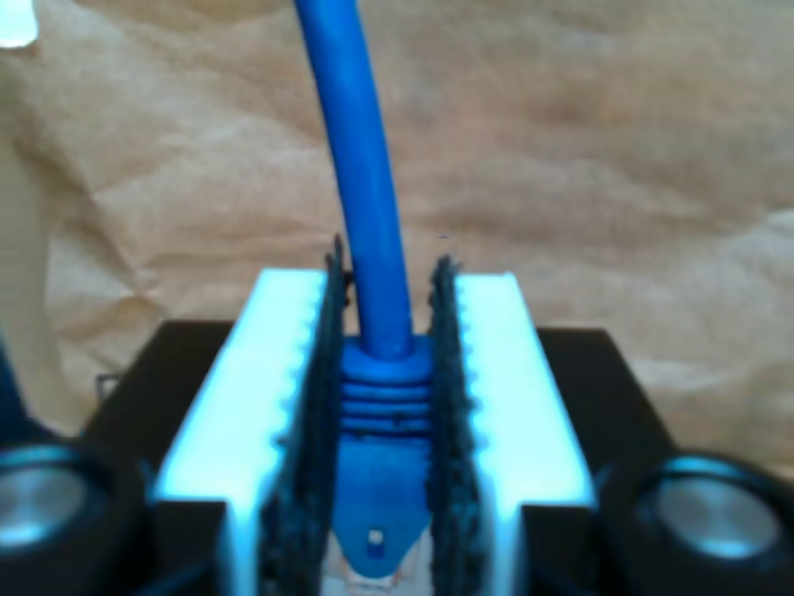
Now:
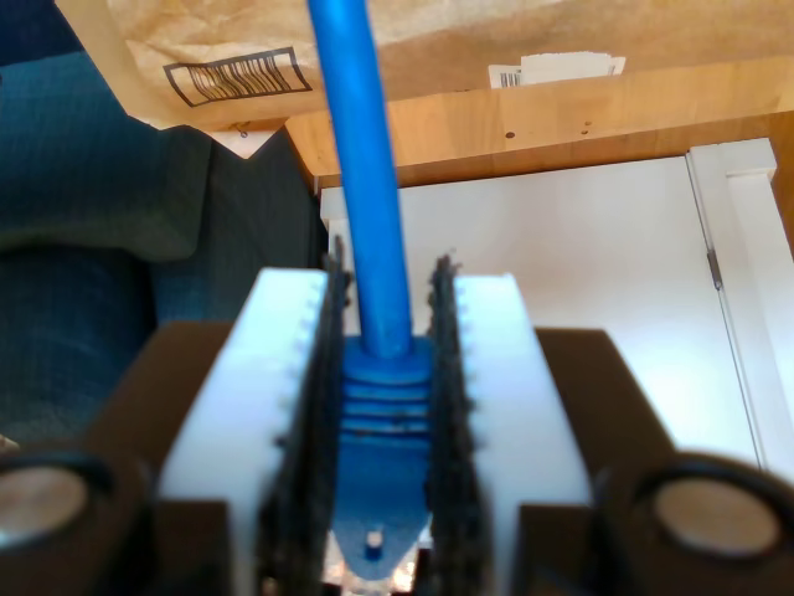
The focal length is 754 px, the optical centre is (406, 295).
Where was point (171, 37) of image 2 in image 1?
[118, 346]
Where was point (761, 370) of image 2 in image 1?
out of view
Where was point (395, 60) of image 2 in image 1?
hidden
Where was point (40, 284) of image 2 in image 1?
out of view
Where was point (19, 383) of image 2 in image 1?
out of view
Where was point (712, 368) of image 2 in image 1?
out of view
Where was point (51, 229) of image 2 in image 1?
out of view
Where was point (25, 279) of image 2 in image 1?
out of view
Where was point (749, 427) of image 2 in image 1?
out of view
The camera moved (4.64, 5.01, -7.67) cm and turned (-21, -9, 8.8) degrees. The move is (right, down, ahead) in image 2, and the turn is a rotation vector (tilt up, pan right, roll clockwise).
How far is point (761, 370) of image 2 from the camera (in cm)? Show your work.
In image 1: out of view, so can't triangulate
Depth by eye ≈ 165.5 cm
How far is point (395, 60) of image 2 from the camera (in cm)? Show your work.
In image 1: hidden, so can't triangulate
Depth by eye ≈ 40.7 cm
